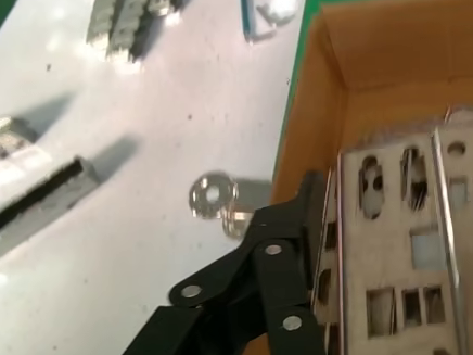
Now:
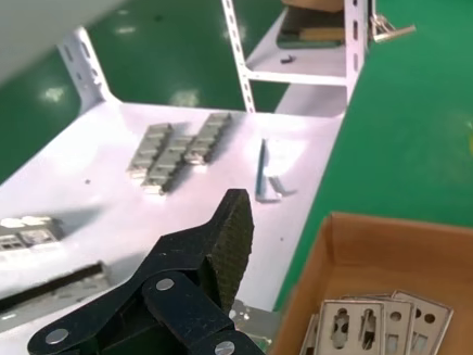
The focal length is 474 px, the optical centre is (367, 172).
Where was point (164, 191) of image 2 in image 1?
[135, 57]
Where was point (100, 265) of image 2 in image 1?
[78, 162]
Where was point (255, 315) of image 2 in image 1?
[246, 188]
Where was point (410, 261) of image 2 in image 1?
[464, 58]
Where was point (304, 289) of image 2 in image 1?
[299, 137]
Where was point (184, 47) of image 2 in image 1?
out of view
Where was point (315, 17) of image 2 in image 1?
out of view
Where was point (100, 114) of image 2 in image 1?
out of view
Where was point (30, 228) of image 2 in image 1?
out of view
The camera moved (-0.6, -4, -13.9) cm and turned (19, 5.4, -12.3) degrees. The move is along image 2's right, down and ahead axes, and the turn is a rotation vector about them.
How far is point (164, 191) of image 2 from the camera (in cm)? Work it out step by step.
In image 1: (135, 57)
Lens distortion: small
Without the rotation = (135, 57) rotated by (-19, -5.4, 12.3) degrees = (102, 162)
Shift in x = 102 − 164 = -62 px
Pixels from centre = 102 − 367 = -265 px
Depth = (focal length × move right − pixels from centre × move ahead) / shift = (474 × (-0.6) − (-265) × (-13.9)) / (-62) = (-284.4 − 3683.5) / (-62) = -3967.9 / (-62) = 64.0 cm
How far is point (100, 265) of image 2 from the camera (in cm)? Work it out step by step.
In image 1: (78, 162)
Lens distortion: small
Without the rotation = (78, 162) rotated by (-19, -5.4, 12.3) degrees = (-4, 253)
Shift in x = -4 − 100 = -104 px
Pixels from centre = -4 − 367 = -371 px
Depth = (focal length × move right − pixels from centre × move ahead) / shift = (474 × (-0.6) − (-371) × (-13.9)) / (-104) = (-284.4 − 5156.9) / (-104) = -5441.3 / (-104) = 52.3 cm
